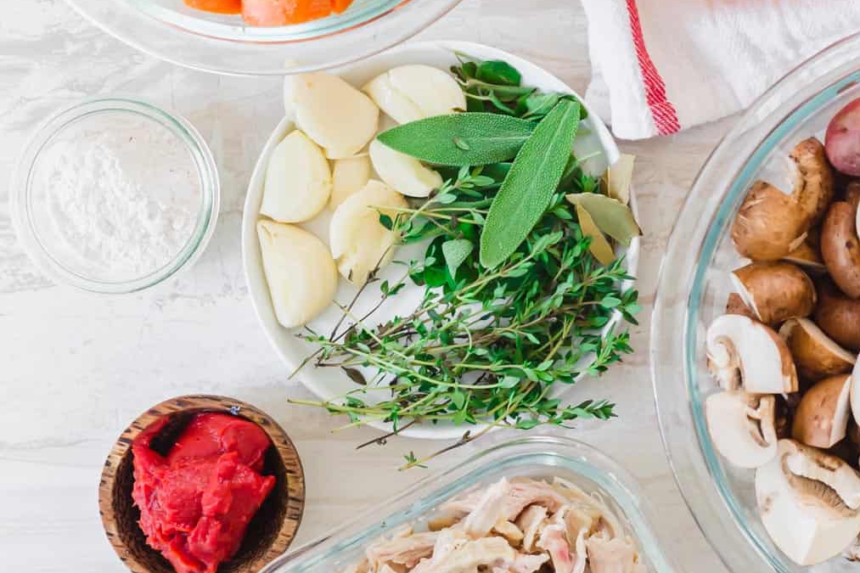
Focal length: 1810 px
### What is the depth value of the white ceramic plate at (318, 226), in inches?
25.3 inches

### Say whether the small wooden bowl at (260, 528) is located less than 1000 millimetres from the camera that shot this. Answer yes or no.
yes

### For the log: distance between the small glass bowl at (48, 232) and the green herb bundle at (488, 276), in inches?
6.5 inches

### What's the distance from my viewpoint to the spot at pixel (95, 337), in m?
0.660 metres

